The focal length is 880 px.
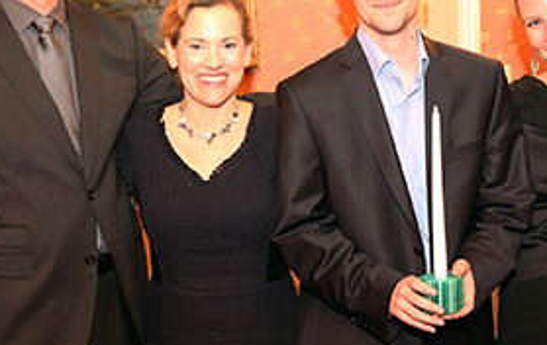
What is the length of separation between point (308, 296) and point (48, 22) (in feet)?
3.22

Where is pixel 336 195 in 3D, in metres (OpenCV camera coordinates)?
(0.15, 0.05, 2.08)

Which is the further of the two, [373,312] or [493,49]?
[493,49]

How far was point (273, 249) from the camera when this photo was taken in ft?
7.25

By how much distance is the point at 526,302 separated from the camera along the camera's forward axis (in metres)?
2.25

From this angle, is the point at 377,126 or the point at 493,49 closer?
the point at 377,126

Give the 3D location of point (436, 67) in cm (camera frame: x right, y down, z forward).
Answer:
(39, -25, 213)

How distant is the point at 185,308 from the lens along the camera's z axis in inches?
87.0

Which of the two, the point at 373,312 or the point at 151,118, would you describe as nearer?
the point at 373,312

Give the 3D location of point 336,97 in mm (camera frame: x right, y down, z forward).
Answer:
(149, -178, 2090)

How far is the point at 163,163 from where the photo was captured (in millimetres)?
2241

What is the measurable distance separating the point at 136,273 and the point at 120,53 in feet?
1.95

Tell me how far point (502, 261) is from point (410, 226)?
234mm

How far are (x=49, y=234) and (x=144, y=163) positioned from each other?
0.96 feet

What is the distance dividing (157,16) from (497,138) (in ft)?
5.50

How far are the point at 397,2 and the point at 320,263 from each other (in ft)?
2.10

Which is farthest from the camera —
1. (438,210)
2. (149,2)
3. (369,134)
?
(149,2)

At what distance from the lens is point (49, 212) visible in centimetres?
221

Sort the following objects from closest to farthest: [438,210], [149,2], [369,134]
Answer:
1. [438,210]
2. [369,134]
3. [149,2]

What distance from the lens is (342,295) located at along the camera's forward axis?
2004 millimetres

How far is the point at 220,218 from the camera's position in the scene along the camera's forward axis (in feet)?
7.13

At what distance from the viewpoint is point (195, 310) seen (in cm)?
220

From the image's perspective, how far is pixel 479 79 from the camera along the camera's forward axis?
7.00 ft
